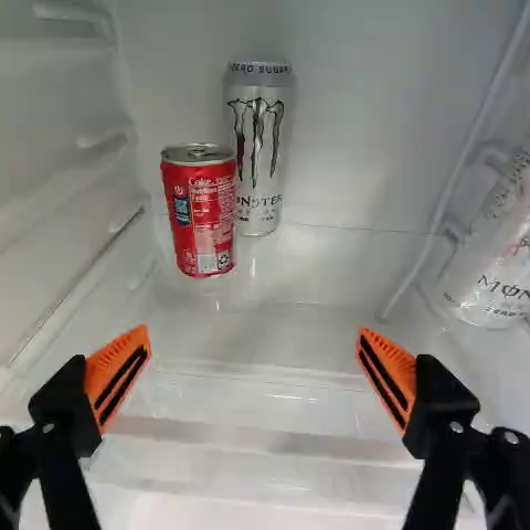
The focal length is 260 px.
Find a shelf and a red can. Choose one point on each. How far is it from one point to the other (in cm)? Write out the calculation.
Shelf: pixel (273, 331), depth ~ 39.9 cm
Red can: pixel (201, 210), depth ~ 19.4 cm
Gap across the image ~ 15.0 cm
Depth gap = 39.9 - 19.4 = 20.5 cm
Straight-line distance = sqrt(gap across the image**2 + depth gap**2) = sqrt(15.0**2 + 20.5**2) = 25.4 cm
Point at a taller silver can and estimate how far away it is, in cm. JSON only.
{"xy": [257, 149], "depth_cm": 23.1}
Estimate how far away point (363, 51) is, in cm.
23.5
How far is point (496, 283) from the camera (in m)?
0.181
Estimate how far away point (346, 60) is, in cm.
24.0
